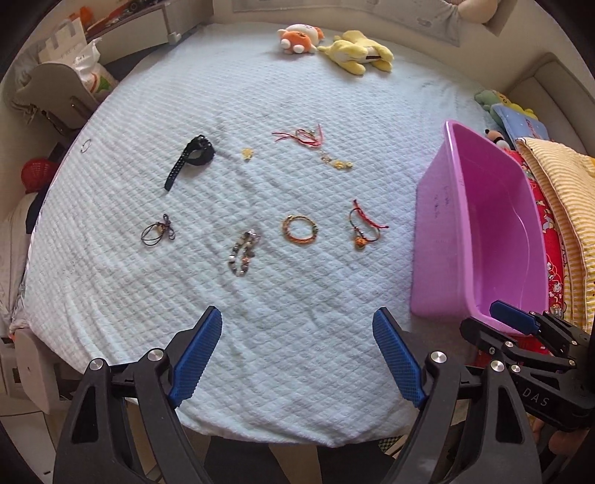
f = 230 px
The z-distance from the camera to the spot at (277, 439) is 291 mm.
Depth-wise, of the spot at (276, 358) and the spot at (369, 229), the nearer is the spot at (276, 358).
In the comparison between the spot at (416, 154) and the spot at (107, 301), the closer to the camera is the spot at (107, 301).
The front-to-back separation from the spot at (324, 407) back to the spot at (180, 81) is 198 mm.
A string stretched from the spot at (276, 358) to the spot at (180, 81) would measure 808 mm.
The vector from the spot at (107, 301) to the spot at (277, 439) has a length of 407 mm.
